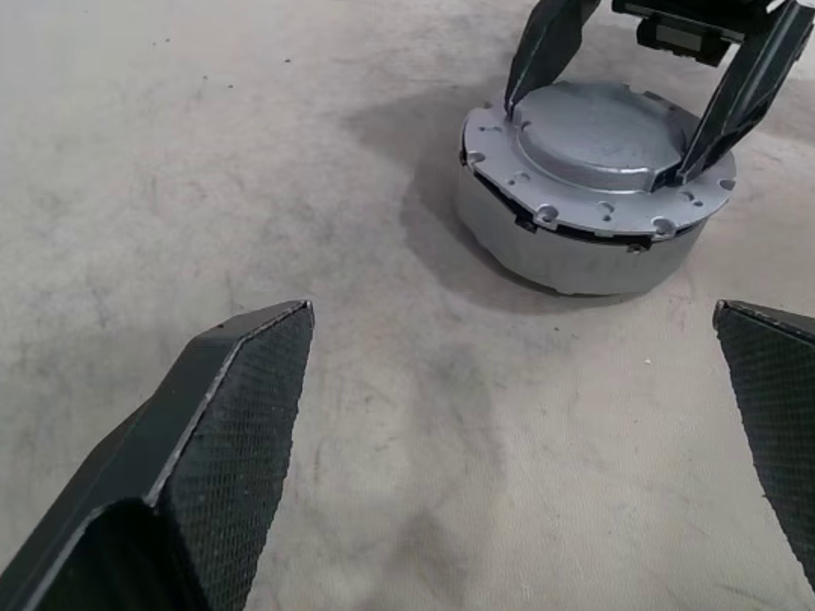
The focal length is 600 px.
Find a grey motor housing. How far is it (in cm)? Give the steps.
Location: (561, 195)
Opposite edges: (459, 184), (729, 193)
Size in the image = √((729 - 459)² + (193 - 184)²) = 270 px
Physical size ≈ 9.1 cm
Depth = focal length · physical size / size in the image = 600 · 9.1 / 270 = 20.2 cm
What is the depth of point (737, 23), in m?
0.206
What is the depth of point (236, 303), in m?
0.191
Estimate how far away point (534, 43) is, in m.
0.227
